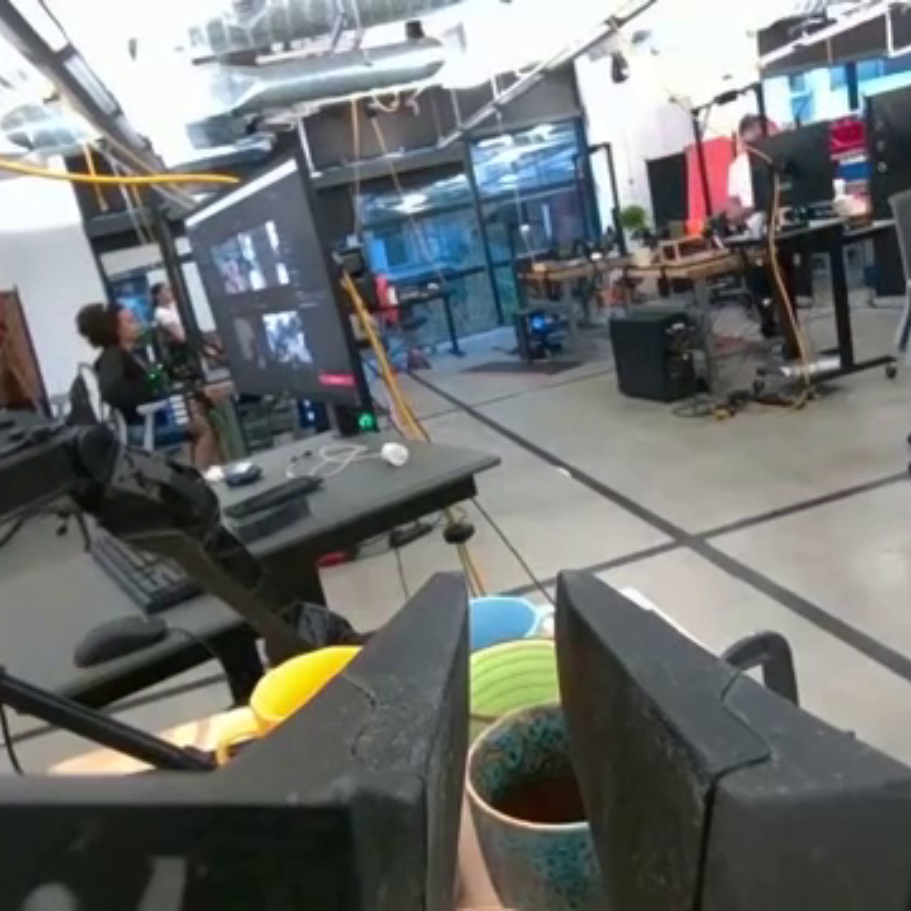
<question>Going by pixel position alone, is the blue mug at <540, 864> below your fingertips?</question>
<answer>Yes.</answer>
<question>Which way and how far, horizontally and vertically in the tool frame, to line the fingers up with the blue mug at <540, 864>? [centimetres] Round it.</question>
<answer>Move 3 cm to the right and 22 cm down.</answer>
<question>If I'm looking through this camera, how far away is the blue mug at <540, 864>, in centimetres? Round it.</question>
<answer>Around 34 cm.</answer>
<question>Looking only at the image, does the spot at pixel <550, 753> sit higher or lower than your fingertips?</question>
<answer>The spot at pixel <550, 753> is lower in the image.</answer>
